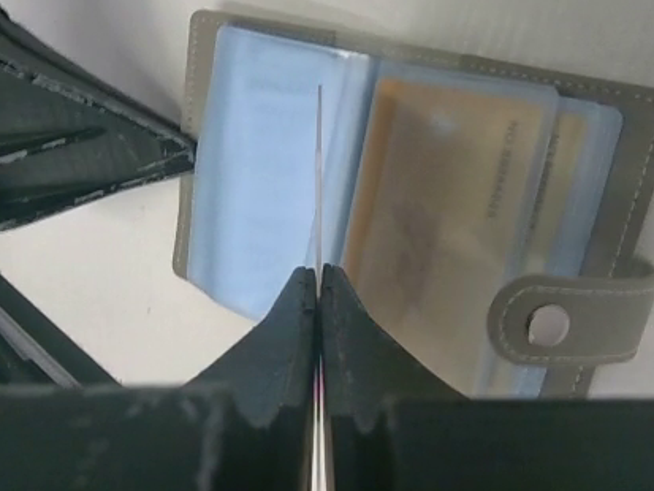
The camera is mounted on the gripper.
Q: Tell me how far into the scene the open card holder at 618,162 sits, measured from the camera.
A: Roughly 16.3 cm from the viewpoint.
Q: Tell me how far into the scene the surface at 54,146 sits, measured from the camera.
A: Roughly 21.1 cm from the viewpoint.
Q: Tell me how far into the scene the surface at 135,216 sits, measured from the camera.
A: Roughly 26.7 cm from the viewpoint.
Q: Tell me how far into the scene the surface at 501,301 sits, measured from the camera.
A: Roughly 14.0 cm from the viewpoint.
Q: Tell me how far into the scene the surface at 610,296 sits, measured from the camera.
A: Roughly 14.5 cm from the viewpoint.
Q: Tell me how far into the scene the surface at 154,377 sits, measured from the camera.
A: Roughly 27.0 cm from the viewpoint.
